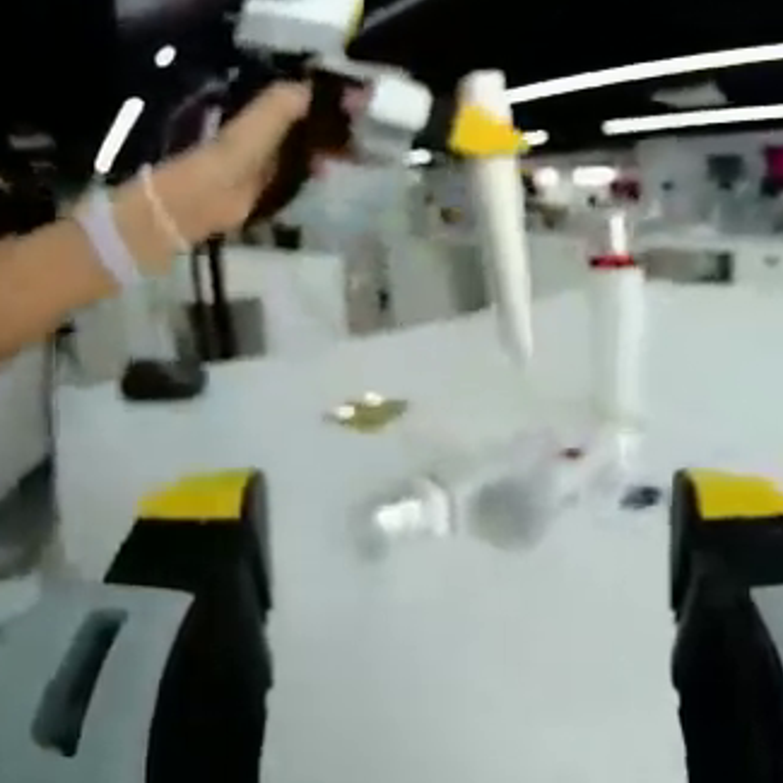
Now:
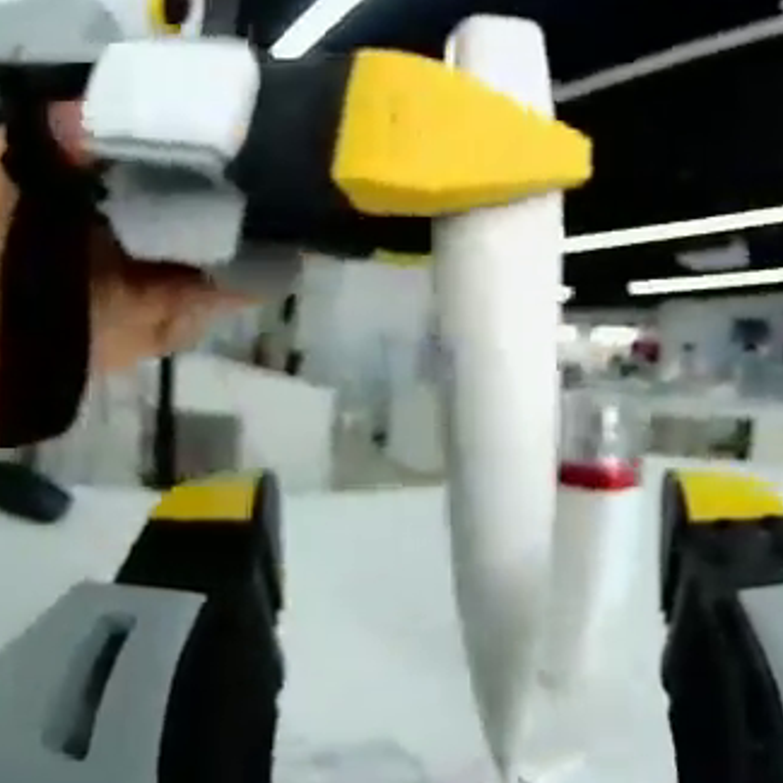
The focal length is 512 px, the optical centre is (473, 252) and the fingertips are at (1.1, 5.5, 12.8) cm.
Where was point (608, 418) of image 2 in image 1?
[615, 223]
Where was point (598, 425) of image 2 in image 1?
[607, 228]
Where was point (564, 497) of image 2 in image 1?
[589, 280]
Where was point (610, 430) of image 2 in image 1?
[618, 230]
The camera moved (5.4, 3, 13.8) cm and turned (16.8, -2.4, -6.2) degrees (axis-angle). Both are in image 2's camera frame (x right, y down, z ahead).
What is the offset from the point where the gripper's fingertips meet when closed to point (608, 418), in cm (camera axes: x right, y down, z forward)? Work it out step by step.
Match in image 1: (615, 223)
Lens distortion: too large to triangulate
Estimated depth ≈ 22.6 cm
Right of the camera ≈ 6.3 cm
Down from the camera ≈ 7.8 cm
Offset = (right, down, depth) - fingertips = (6.3, 7.8, 22.6) - (1.1, 5.5, 12.8) = (5.2, 2.3, 9.8) cm
Would closing now pinch that exact spot? no
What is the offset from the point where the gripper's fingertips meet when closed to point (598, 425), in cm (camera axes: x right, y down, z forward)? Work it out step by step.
Match in image 1: (607, 228)
Lens distortion: too large to triangulate
Estimated depth ≈ 22.6 cm
Right of the camera ≈ 5.9 cm
Down from the camera ≈ 8.1 cm
Offset = (right, down, depth) - fingertips = (5.9, 8.1, 22.6) - (1.1, 5.5, 12.8) = (4.8, 2.6, 9.8) cm
Would closing now pinch that exact spot? no
